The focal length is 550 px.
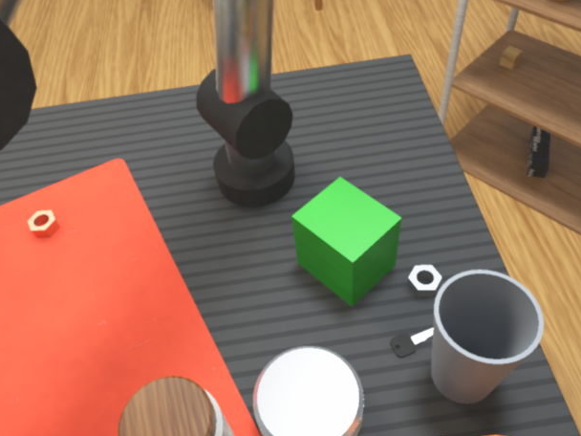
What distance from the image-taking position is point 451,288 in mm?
391

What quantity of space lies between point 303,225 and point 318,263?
0.046 metres

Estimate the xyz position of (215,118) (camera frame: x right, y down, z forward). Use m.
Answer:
(-0.070, -0.093, 0.510)

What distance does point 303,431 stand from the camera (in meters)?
0.396

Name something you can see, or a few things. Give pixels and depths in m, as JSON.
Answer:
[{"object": "key", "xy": [408, 342], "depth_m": 0.466}, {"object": "nut", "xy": [41, 220], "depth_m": 0.582}]

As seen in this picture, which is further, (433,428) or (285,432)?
(433,428)

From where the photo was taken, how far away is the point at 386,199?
0.570m

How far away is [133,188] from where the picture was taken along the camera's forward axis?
60.8cm

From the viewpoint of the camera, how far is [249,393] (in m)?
0.453

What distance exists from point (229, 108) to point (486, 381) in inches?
12.16

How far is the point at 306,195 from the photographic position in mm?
583

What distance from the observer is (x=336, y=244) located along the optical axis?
45.0 centimetres

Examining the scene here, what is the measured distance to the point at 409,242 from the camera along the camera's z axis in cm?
53.4

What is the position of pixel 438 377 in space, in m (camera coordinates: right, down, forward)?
(0.116, 0.125, 0.423)

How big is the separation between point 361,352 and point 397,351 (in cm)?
3.0
